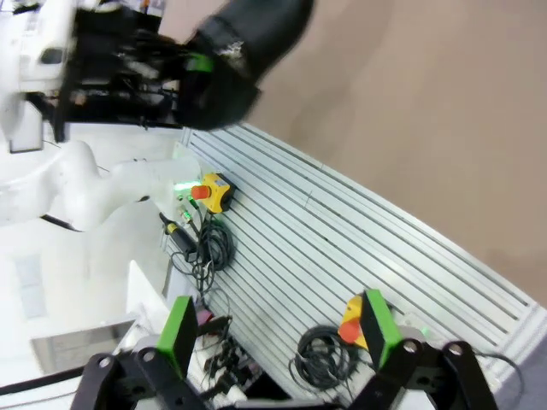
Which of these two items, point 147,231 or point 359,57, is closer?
point 359,57

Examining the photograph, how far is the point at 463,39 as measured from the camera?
0.290 meters

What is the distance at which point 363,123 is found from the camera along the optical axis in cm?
40.4

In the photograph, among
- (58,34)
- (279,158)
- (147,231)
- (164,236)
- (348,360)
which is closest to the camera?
(58,34)

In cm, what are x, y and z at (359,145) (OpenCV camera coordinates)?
(12.0, -8.8, 41.2)

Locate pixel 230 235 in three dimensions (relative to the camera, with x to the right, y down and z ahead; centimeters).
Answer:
(-11.3, 7.1, 83.2)

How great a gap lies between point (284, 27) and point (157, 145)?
5.440 ft

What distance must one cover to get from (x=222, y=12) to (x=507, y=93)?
0.338 metres

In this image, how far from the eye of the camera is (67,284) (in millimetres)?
1774

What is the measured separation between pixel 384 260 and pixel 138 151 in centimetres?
160.7

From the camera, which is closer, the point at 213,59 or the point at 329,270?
the point at 213,59

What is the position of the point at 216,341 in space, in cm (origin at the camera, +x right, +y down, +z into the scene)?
(-16.1, 38.3, 83.6)

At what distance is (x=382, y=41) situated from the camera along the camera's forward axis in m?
0.365

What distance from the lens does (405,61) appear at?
349mm

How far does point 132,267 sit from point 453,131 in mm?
1131

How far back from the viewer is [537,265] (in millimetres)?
260

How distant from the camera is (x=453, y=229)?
0.334 meters

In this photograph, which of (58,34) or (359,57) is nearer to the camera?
(58,34)

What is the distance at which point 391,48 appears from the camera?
35.9 centimetres

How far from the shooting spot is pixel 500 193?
290 mm

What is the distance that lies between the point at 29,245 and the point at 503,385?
2.204 metres

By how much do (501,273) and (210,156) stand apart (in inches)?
29.99

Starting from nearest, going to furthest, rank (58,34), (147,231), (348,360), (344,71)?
1. (58,34)
2. (344,71)
3. (348,360)
4. (147,231)
